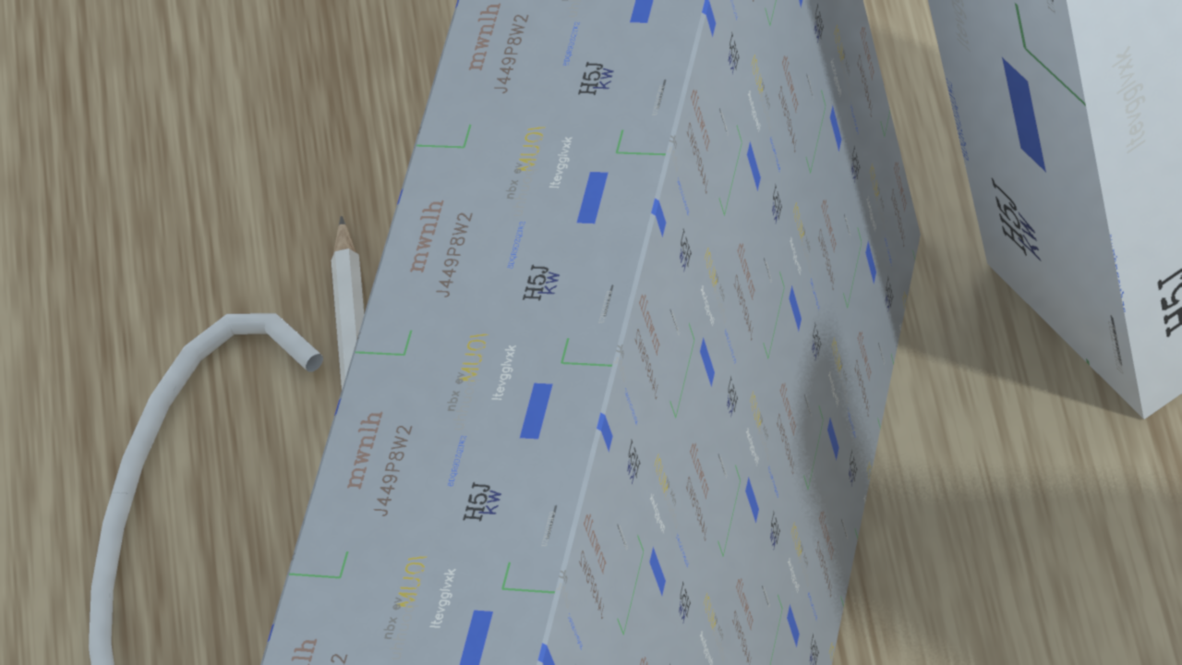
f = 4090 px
pixel 1144,438 depth estimate: 106 centimetres
pixel 1125,315 distance from lens: 103 centimetres
3D dist pixel 821,320 to pixel 790,99: 7 centimetres
